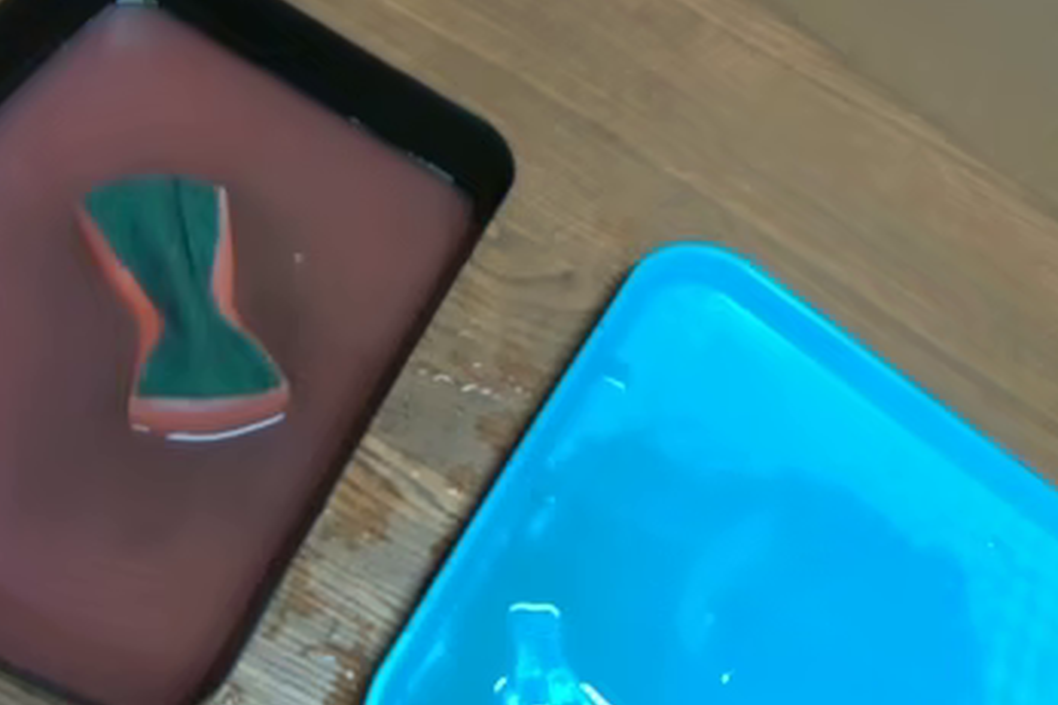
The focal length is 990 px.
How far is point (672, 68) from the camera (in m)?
0.54
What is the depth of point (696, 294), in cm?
47.7
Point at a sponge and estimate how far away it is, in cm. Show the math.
Pixel: (208, 383)
Endpoints: (152, 175), (217, 438)
Apparent size = √((217 − 152)² + (438 − 175)²) = 271 px
Physical size ≈ 9.9 cm
Distance from the camera = focal length × physical size ÷ apparent size = 990 × 9.9 ÷ 271 = 36.2 cm
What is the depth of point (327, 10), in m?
0.46
